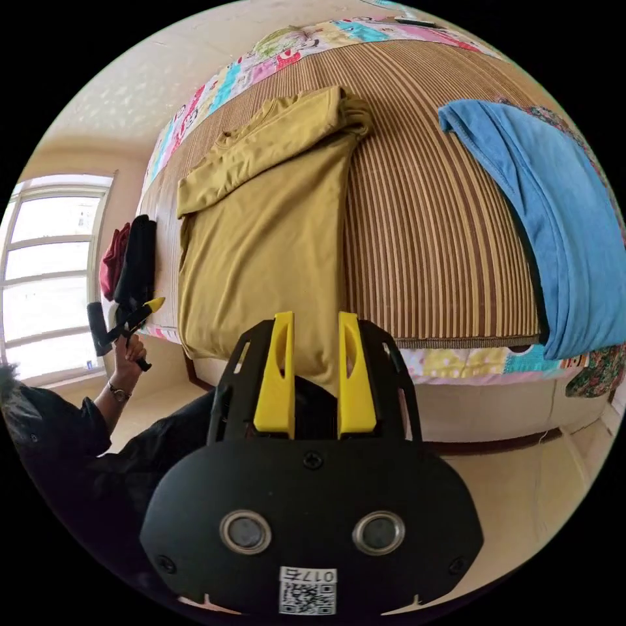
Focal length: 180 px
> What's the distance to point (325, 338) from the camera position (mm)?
238
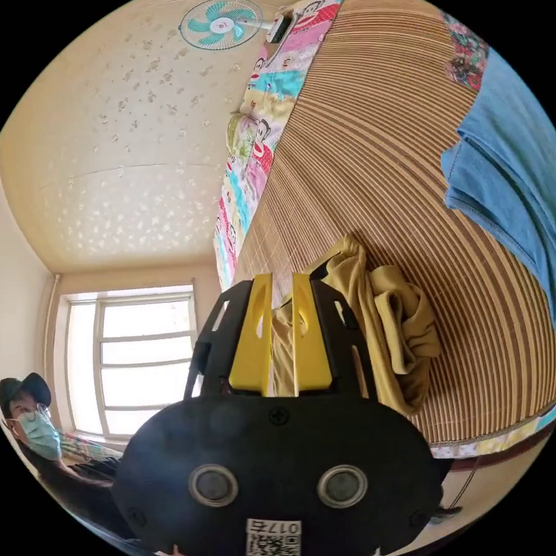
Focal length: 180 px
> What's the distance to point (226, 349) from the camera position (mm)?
69
